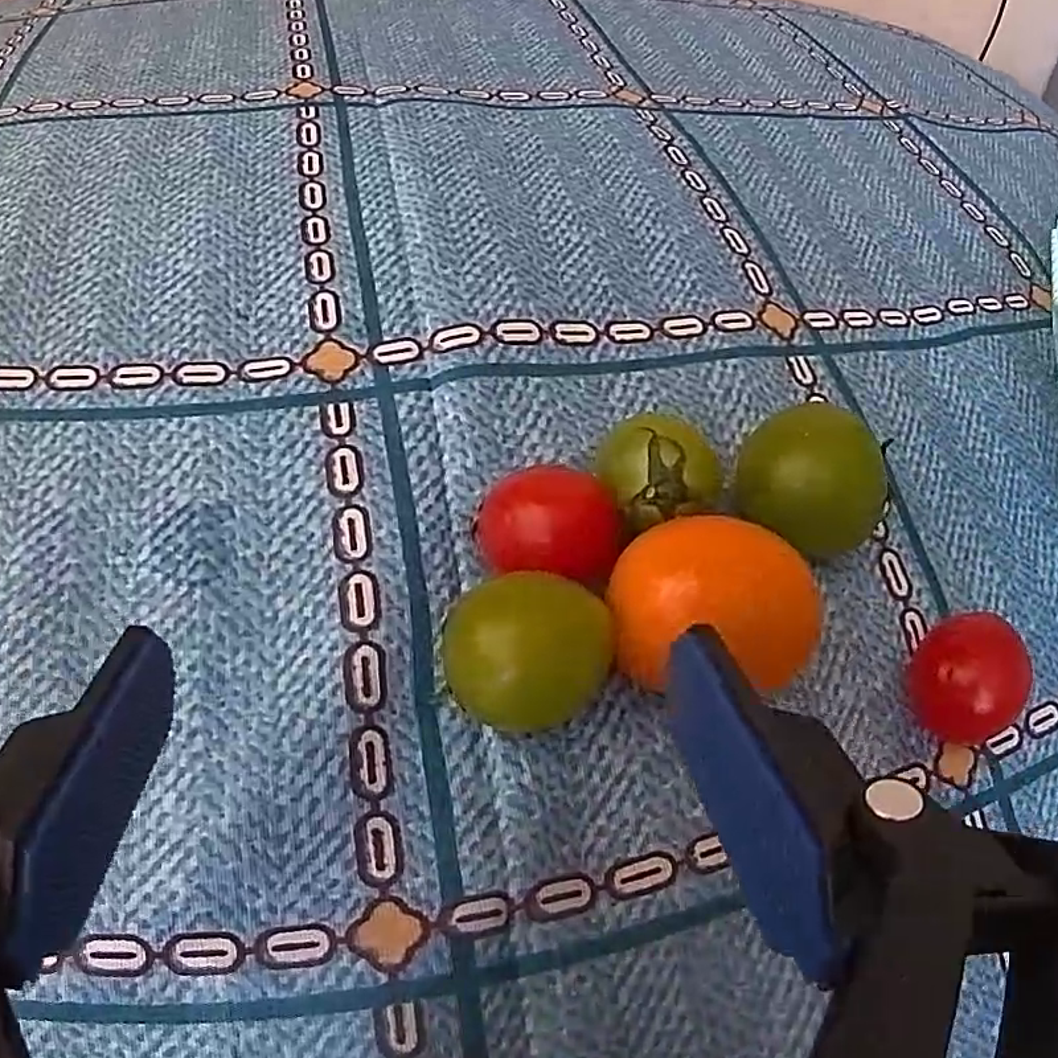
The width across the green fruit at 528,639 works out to 3 centimeters.
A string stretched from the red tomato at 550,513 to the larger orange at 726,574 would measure 4 centimeters.
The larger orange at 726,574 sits 13 centimeters from the camera.
